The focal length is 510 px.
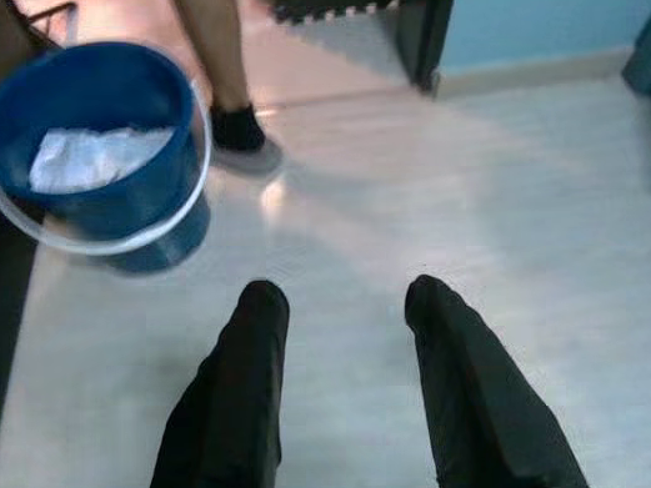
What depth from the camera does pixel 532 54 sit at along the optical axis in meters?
0.981

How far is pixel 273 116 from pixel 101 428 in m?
0.649

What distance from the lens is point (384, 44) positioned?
45.09 inches

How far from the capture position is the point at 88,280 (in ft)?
2.839

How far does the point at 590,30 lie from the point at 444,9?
29.5cm

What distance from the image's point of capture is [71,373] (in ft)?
2.541

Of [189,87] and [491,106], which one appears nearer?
[189,87]

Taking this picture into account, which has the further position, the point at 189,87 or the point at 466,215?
the point at 466,215

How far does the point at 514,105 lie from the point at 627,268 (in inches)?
15.35

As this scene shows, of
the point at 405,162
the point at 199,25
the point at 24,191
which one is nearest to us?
the point at 24,191

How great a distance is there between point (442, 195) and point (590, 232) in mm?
255

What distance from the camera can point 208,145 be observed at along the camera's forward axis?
747 millimetres

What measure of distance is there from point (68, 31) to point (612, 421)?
1.354 m

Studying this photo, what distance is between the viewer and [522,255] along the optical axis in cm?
86.1

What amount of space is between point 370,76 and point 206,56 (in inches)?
16.39

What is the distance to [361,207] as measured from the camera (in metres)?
0.916

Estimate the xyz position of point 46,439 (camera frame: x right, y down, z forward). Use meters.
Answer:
(-0.395, 0.278, 0.715)

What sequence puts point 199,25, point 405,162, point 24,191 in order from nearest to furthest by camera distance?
point 24,191 → point 199,25 → point 405,162

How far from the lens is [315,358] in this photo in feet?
2.550

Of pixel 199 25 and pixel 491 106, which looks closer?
pixel 199 25

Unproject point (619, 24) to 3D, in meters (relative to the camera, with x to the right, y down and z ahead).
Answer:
(0.546, -0.410, 0.943)

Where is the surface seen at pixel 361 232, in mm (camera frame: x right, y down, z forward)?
(62, -20, 890)

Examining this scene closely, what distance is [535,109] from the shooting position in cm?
102.8
